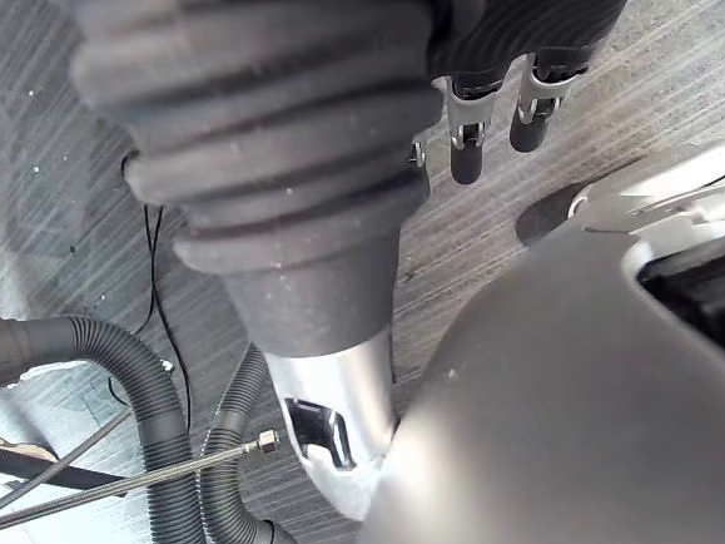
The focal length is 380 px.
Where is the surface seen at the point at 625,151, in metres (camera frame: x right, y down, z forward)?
(0.369, -0.169, 0.544)

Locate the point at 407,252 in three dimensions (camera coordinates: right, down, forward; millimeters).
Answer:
(77, -32, 650)

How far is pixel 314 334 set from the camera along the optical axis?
64 millimetres

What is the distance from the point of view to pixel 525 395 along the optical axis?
103mm

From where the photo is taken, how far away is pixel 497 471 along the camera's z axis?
0.080 m

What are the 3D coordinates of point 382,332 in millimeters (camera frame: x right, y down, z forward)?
(4, 12, 71)

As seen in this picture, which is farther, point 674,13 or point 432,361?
point 674,13

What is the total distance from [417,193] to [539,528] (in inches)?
2.92

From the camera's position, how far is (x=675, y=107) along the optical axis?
1.724ft

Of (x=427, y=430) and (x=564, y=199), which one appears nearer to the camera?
(x=427, y=430)

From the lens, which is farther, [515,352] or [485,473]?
[515,352]

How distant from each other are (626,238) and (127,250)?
947 mm

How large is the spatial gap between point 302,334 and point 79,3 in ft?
0.174

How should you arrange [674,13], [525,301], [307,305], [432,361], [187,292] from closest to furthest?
[307,305], [432,361], [525,301], [674,13], [187,292]

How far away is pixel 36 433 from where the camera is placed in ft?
3.089

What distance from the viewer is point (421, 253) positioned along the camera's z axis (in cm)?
64.4

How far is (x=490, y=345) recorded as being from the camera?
4.61 inches

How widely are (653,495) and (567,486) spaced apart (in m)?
0.023

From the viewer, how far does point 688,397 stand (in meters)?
0.086

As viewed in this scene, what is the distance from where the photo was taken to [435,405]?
3.16 inches

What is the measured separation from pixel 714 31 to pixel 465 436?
0.707 meters

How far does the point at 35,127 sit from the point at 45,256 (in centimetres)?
30.6

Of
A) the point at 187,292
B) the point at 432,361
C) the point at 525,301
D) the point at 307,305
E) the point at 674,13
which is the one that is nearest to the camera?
the point at 307,305
